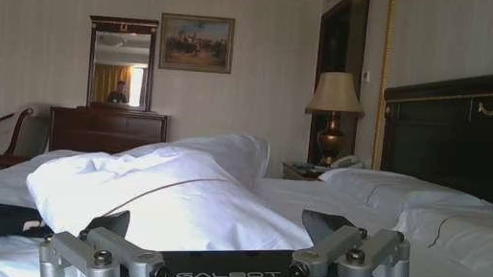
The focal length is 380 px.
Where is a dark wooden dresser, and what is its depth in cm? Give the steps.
Position in the image: (110, 130)
Opposite edges: (50, 127), (166, 132)
Apparent size = sqrt((166 - 50)^2 + (132 - 127)^2) = 116 px
Physical size ≈ 109.7 cm
Distance from the camera = focal length * physical size / apparent size = 380 * 109.7 / 116 = 359.4 cm
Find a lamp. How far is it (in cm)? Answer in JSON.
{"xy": [334, 97], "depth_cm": 265.9}
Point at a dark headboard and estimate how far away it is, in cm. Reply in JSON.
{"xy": [442, 126], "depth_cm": 179.9}
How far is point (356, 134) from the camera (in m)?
2.834
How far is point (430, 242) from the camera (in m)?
1.112
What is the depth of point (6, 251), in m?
0.712
